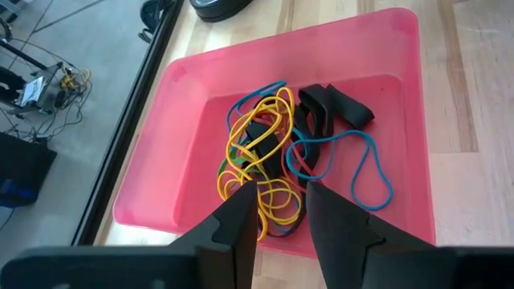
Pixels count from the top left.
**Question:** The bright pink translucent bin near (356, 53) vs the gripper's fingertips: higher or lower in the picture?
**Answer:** higher

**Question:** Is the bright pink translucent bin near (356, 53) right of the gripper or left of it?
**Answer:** right

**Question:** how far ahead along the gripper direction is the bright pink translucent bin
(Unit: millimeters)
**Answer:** 153

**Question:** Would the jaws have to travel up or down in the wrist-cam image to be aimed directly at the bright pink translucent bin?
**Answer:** up

